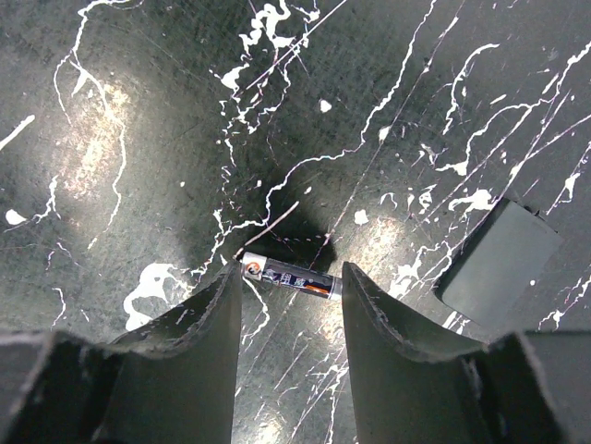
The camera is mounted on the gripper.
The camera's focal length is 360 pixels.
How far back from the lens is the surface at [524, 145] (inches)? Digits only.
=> 6.3
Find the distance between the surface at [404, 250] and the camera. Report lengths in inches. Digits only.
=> 6.5
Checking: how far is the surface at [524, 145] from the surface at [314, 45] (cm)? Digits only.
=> 10.3
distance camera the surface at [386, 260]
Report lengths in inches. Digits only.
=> 6.5
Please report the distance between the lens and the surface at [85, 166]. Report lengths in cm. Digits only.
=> 13.5
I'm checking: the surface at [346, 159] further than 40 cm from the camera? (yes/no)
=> No.
